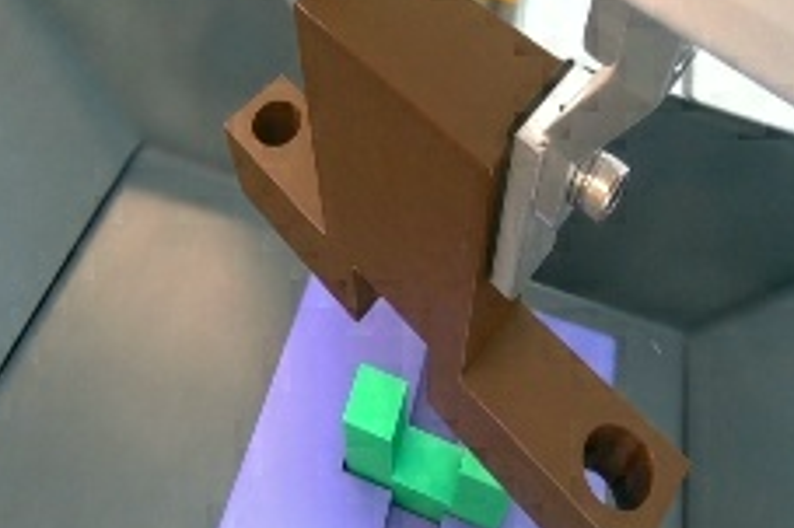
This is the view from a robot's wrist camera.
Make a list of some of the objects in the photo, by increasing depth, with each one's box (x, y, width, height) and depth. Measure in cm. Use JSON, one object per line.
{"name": "green plastic block", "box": [343, 364, 66, 122], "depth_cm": 31.7}
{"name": "green plastic block", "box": [392, 427, 70, 94], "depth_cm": 34.6}

